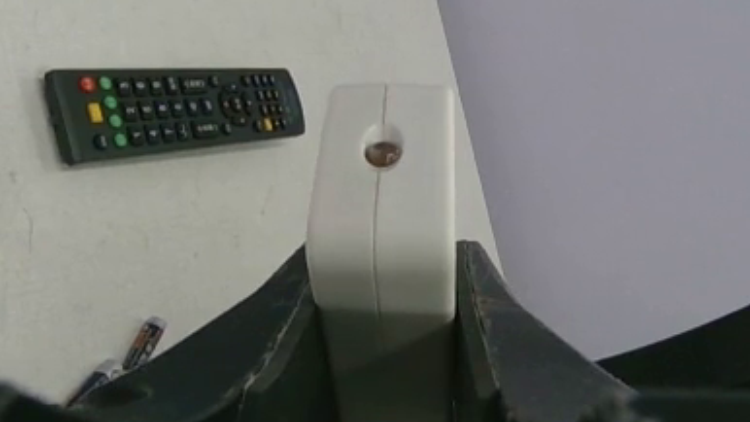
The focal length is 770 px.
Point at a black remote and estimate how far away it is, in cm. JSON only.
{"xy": [109, 111], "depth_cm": 38.0}
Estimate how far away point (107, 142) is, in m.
0.374
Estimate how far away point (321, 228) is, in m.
0.103
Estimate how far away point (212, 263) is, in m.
0.441
